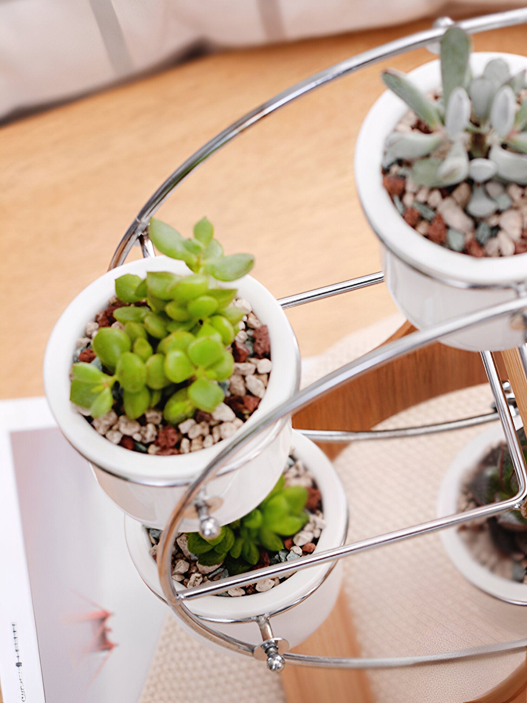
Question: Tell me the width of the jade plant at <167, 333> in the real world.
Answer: 1.6 in

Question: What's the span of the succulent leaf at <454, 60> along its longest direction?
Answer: 0.9 in

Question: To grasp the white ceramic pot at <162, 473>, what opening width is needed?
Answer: 3.1 in

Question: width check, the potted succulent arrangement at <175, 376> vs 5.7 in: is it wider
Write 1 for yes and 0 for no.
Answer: 0

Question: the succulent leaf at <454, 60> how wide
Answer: 0.3 in

